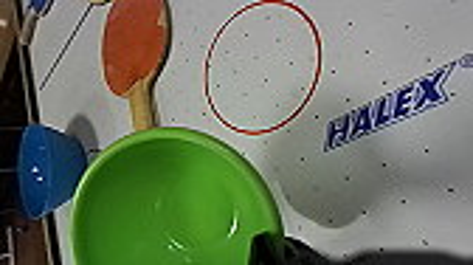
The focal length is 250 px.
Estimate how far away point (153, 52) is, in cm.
32.1
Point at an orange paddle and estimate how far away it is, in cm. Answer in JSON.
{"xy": [133, 49], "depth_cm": 35.3}
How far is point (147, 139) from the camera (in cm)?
12.4
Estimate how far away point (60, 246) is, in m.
0.499
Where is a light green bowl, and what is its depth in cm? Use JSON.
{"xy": [170, 204], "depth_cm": 15.4}
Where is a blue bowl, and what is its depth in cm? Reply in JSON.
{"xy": [43, 170], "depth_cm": 48.1}
